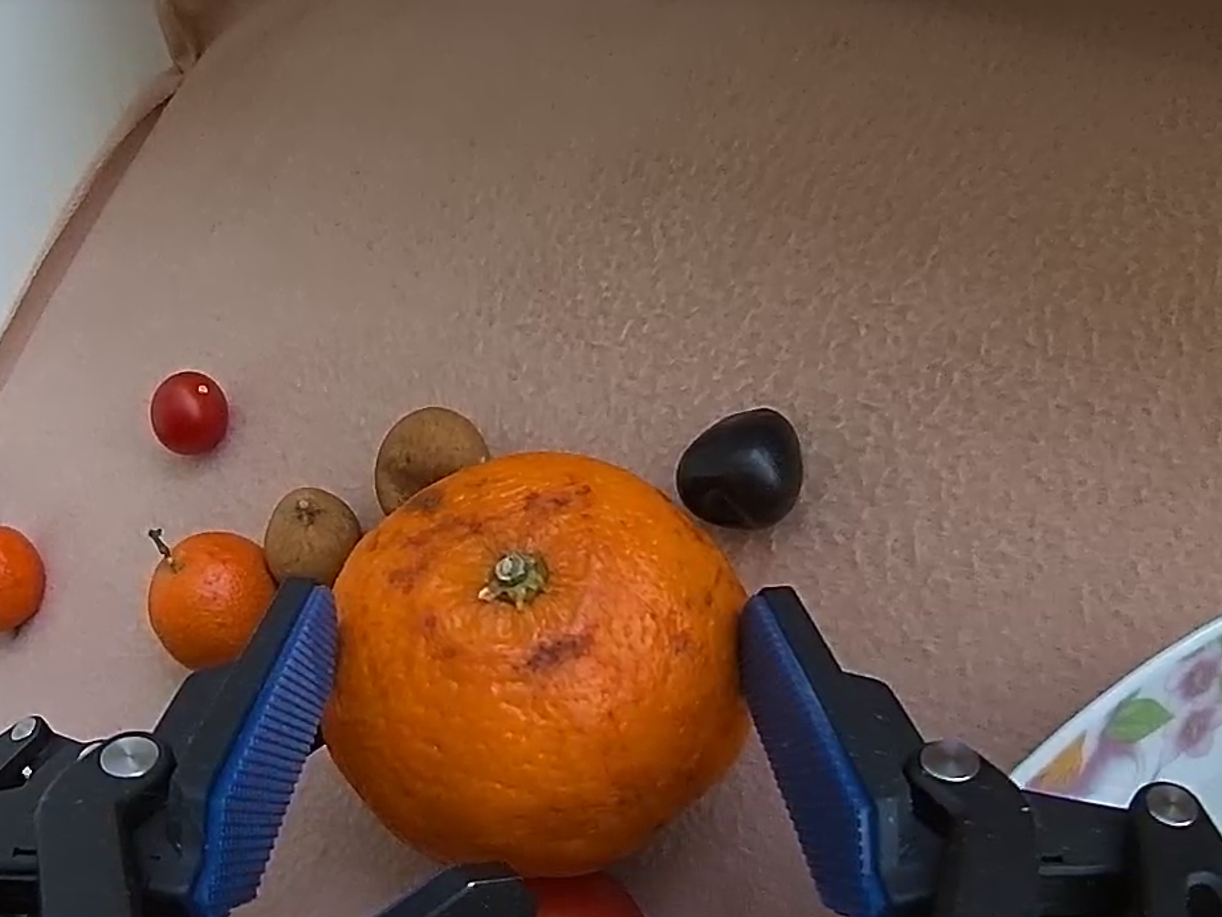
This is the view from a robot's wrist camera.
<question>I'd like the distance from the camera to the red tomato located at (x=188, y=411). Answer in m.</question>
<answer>0.227 metres.</answer>
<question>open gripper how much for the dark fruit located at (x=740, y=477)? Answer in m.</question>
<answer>0.024 metres.</answer>
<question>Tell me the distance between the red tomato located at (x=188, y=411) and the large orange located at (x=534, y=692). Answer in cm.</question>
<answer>16.2 centimetres.</answer>
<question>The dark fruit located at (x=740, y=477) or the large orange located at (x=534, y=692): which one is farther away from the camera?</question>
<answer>The dark fruit.</answer>
